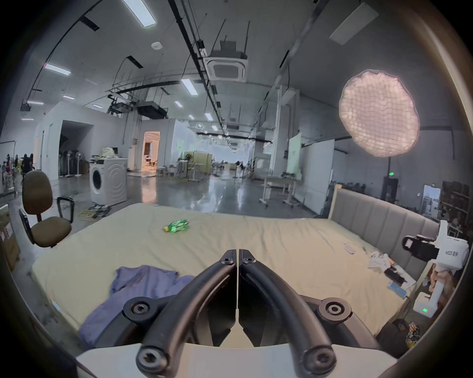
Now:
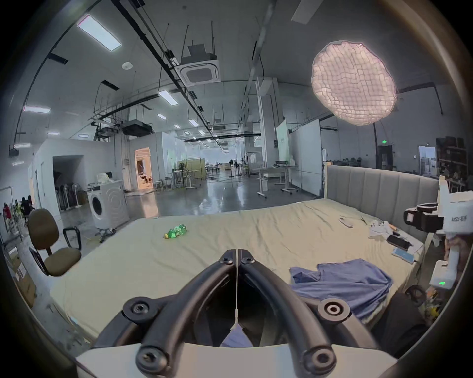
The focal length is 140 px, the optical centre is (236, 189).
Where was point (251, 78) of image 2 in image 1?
[275, 85]
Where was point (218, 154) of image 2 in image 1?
[225, 152]
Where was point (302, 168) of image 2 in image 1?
[308, 184]
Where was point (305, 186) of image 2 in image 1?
[307, 202]
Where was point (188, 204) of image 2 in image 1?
[187, 196]
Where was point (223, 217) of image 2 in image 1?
[227, 219]
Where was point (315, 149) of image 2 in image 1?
[324, 168]
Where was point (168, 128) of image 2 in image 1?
[182, 117]
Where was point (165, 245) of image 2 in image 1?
[164, 238]
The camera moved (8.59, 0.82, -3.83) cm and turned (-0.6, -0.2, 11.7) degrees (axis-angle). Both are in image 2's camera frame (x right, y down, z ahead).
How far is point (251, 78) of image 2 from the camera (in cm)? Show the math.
Match in image 1: (275, 85)
Lens distortion: too large to triangulate
Depth by eye ≈ 428.9 cm
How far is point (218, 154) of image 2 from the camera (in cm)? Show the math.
Match in image 1: (225, 152)
Lens distortion: small
Without the rotation = (225, 152) rotated by (0.6, 0.2, -11.7) degrees = (218, 153)
Parallax in y = 153 - 154 = -1 px, too small to triangulate
Depth by eye ≈ 757.0 cm
